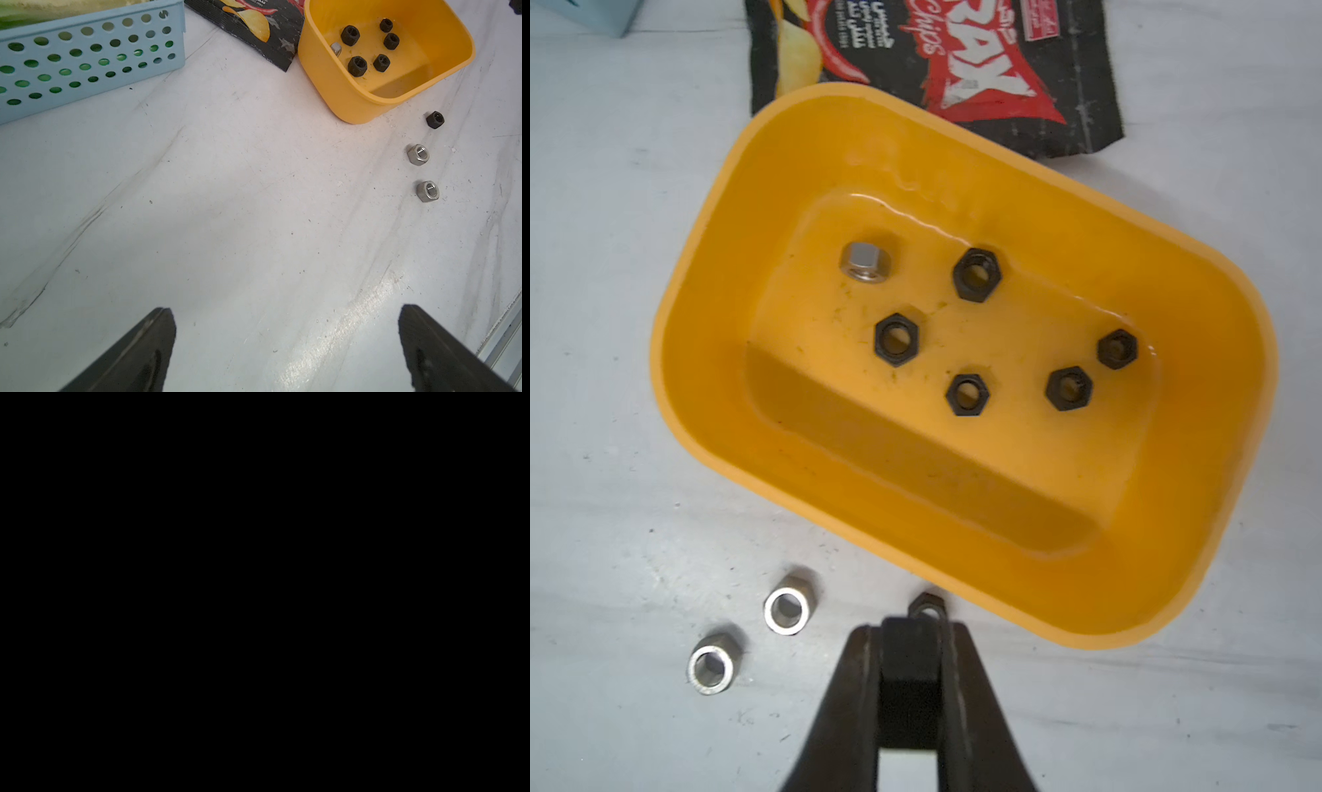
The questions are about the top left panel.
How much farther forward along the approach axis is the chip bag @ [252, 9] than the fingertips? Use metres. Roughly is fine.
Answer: 0.30 metres
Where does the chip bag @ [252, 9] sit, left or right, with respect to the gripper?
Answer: left
